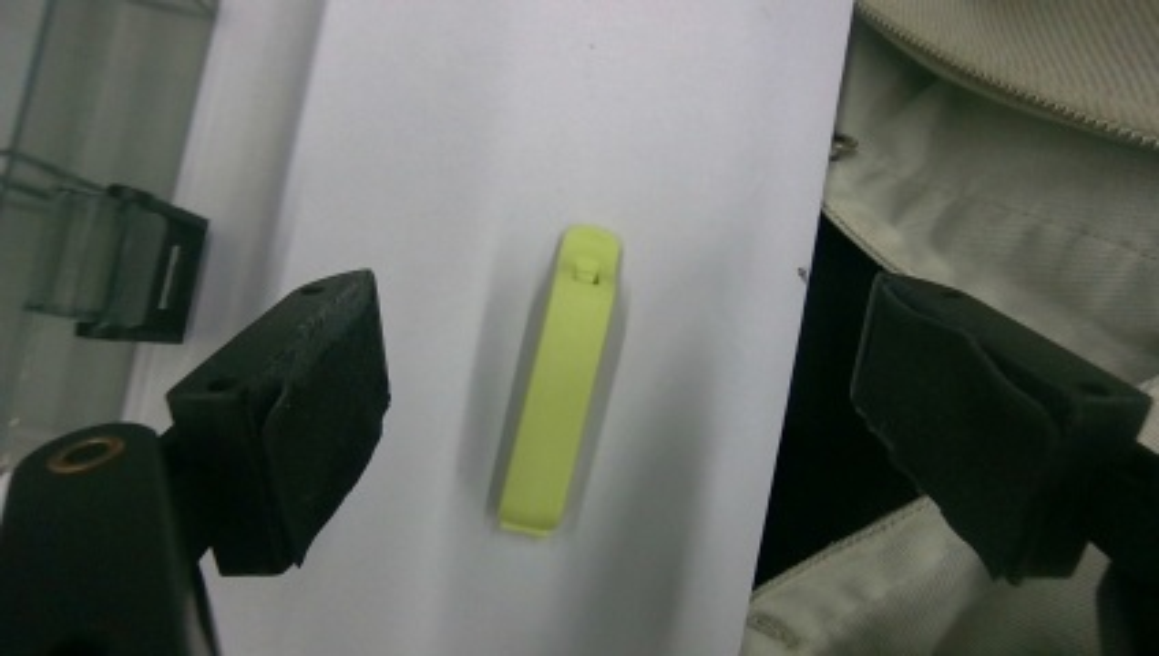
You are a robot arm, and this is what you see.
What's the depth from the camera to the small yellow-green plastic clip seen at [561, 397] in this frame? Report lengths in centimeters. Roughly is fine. About 13 centimeters from the camera.
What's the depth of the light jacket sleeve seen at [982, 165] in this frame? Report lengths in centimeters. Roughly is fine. About 19 centimeters from the camera.
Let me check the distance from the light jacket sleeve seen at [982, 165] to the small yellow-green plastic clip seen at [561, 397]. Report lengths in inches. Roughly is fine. Around 6 inches, point to point.
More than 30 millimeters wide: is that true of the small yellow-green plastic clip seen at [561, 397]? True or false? False
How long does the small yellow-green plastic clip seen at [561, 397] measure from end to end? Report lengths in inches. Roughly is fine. My estimate is 3 inches.
